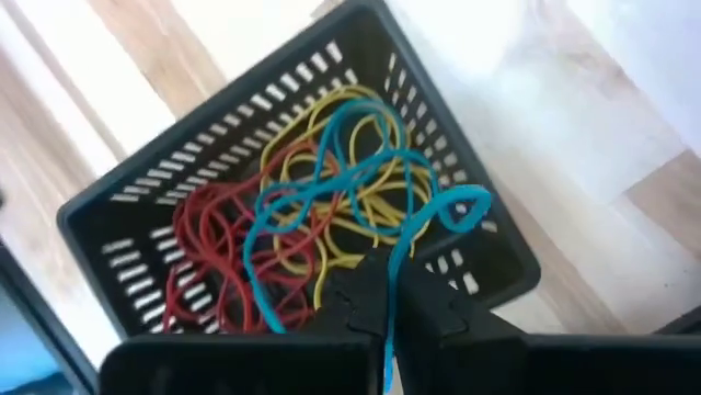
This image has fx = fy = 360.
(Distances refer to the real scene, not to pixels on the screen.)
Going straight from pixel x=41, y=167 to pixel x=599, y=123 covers 30 centimetres.
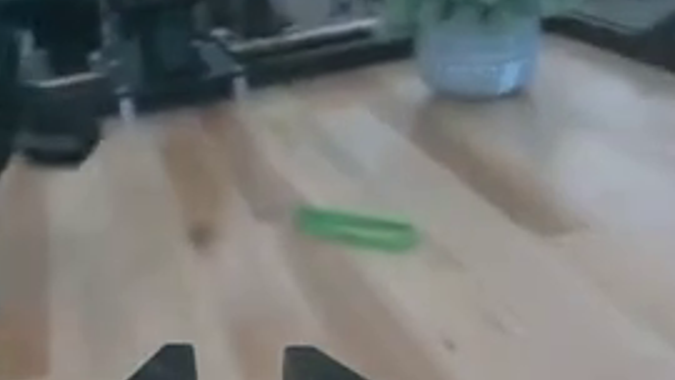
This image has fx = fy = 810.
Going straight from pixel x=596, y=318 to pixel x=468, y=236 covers 10 centimetres.
